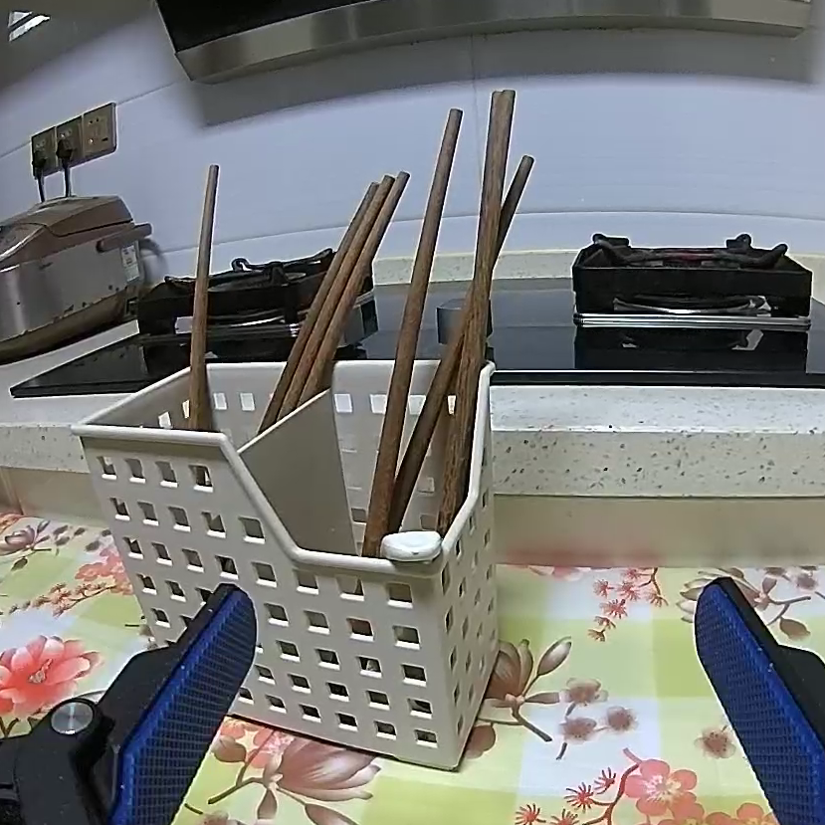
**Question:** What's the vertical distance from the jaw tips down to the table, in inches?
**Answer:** 5.0

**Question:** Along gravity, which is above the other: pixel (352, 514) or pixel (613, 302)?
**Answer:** pixel (613, 302)

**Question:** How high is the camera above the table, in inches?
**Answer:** 8.2

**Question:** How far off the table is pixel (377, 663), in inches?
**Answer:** 2.3

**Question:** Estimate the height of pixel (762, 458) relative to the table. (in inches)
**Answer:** 3.2

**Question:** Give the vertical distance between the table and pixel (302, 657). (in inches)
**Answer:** 2.3

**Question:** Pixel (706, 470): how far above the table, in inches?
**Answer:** 3.0

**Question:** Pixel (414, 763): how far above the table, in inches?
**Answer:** 0.0

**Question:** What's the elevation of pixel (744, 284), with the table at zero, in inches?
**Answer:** 5.6

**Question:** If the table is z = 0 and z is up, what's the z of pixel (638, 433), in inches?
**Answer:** 3.8

